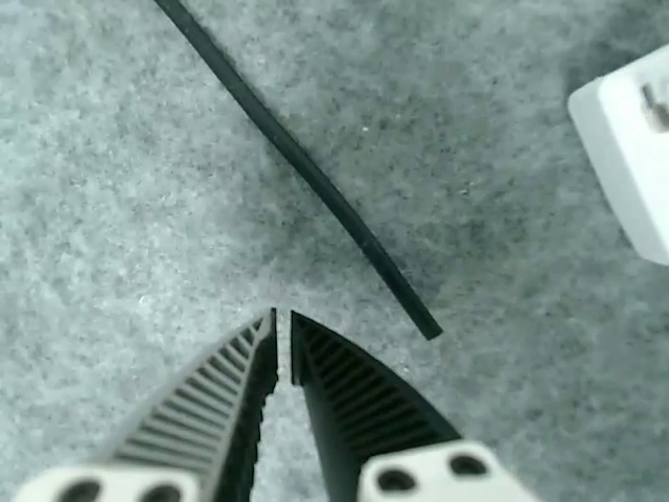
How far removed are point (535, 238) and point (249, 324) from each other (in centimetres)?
7.9

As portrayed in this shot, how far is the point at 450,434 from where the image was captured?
0.09 m

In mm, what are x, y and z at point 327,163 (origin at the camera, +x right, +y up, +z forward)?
(1, 23, 129)

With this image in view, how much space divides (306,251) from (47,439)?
0.11 metres

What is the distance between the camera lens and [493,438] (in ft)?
0.47

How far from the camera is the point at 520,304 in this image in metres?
0.13

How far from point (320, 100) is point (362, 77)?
1.2 cm

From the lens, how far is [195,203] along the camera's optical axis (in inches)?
5.29

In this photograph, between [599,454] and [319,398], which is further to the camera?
[599,454]

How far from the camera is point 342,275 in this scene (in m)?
0.14

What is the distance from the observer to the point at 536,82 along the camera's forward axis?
0.12 meters

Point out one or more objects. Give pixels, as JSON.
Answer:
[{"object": "white socket", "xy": [627, 157]}]

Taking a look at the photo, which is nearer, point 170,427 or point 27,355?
point 170,427

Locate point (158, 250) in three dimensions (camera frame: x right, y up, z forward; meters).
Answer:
(-0.049, -0.001, 0.139)

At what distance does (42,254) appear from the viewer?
0.14m

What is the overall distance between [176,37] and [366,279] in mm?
82

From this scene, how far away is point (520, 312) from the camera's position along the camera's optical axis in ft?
0.44
